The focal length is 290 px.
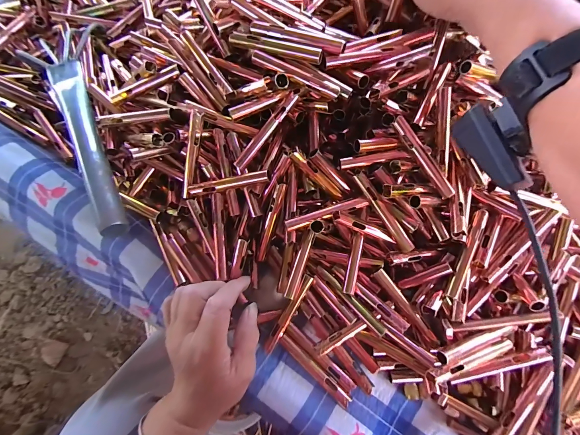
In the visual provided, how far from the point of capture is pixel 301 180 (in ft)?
0.916

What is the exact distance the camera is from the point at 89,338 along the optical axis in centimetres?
76.7

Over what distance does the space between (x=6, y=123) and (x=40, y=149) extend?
0.059m

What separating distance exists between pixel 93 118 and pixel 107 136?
0.026m

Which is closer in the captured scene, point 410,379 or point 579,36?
point 579,36

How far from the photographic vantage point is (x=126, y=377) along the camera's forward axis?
0.407 metres

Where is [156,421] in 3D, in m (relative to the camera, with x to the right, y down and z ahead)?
(-0.122, 0.187, 0.268)

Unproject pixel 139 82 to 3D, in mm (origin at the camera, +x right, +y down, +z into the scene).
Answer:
(-148, -133, 287)

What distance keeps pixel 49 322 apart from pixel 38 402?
188 millimetres

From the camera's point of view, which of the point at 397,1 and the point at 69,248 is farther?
the point at 69,248

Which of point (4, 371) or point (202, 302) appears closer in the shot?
point (202, 302)

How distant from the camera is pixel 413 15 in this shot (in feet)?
1.003

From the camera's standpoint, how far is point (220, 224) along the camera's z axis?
0.276 m

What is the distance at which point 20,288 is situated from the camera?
79.0 centimetres

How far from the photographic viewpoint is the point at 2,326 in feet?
2.500

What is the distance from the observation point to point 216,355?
23.4 centimetres

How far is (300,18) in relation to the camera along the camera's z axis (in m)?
0.276

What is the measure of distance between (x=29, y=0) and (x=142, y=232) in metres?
0.384

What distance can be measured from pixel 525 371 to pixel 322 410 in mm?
184

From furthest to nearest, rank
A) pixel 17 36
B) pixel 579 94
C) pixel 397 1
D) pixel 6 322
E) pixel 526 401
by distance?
pixel 6 322 → pixel 17 36 → pixel 397 1 → pixel 526 401 → pixel 579 94

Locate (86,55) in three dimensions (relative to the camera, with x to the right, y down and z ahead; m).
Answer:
(-0.247, -0.197, 0.353)

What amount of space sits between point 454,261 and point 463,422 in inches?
5.82

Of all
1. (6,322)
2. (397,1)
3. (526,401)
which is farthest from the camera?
(6,322)
